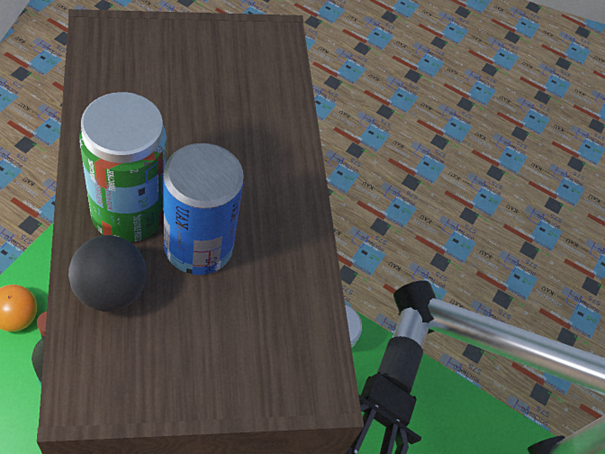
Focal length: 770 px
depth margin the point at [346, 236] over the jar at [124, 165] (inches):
66.2
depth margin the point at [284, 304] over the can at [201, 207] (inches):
3.8
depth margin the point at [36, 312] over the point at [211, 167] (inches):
25.5
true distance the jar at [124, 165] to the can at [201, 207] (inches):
2.9
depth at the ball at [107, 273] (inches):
25.1
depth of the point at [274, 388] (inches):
26.5
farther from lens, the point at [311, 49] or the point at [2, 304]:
point at [311, 49]
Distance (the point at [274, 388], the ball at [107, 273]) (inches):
6.9
